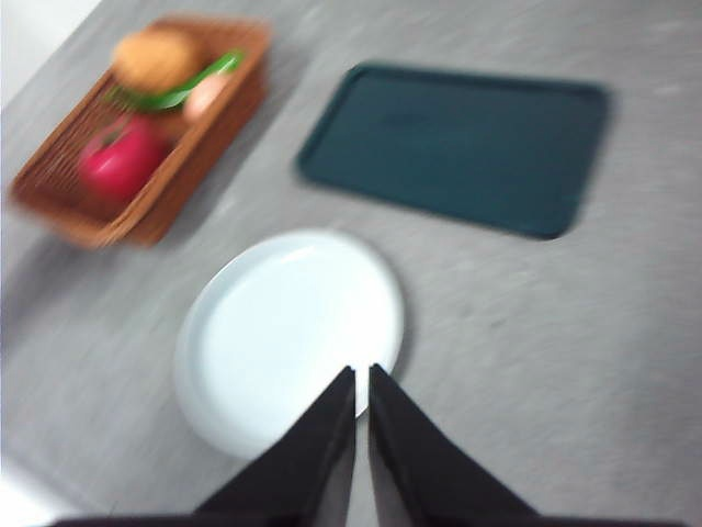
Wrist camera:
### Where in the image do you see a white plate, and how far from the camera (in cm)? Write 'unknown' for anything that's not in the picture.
(287,335), 40.5 cm

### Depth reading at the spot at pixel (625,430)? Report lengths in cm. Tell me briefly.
Seen from the camera, the spot at pixel (625,430) lies at a depth of 30.9 cm.

